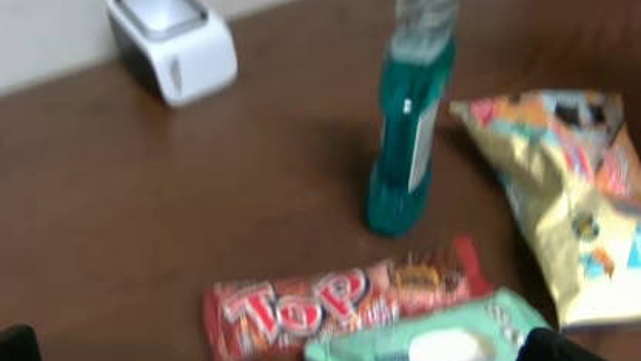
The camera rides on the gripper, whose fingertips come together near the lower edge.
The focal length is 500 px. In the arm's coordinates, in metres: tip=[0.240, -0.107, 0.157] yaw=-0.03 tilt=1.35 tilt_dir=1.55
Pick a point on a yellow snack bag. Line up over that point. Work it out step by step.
Yellow snack bag: pixel (635, 263)
Spot straight below the gripper: below the image
Offset right in the image ≈ 0.185 m
Offset up in the image ≈ 0.124 m
Image right, in the arm's axes = (cos(yaw), sin(yaw)) = (cos(-0.03), sin(-0.03)) = (1.000, -0.030)
Image up, in the arm's axes = (-sin(yaw), cos(yaw)) = (0.030, 1.000)
Move = offset right × image right + offset up × image up = 0.185 × (1.000, -0.030) + 0.124 × (0.030, 1.000) = (0.189, 0.118) m
New position = tip + move = (0.240, -0.107) + (0.189, 0.118) = (0.429, 0.011) m
Length of the move = √(0.189² + 0.118²) = 0.223 m
Lined up to begin with (within 0.02 m)? 0.223 ≥ 0.02, so no
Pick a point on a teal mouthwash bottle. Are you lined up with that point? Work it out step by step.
Teal mouthwash bottle: pixel (419, 56)
Spot straight below the gripper: below the image
Offset right in the image ≈ 0.077 m
Offset up in the image ≈ 0.198 m
Image right, in the arm's axes = (cos(yaw), sin(yaw)) = (cos(-0.03), sin(-0.03)) = (1.000, -0.030)
Image up, in the arm's axes = (-sin(yaw), cos(yaw)) = (0.030, 1.000)
Move = offset right × image right + offset up × image up = 0.077 × (1.000, -0.030) + 0.198 × (0.030, 1.000) = (0.083, 0.196) m
New position = tip + move = (0.240, -0.107) + (0.083, 0.196) = (0.323, 0.089) m
Length of the move = √(0.083² + 0.196²) = 0.213 m
Lined up (within 0.02 m)? 0.213 ≥ 0.02, so no
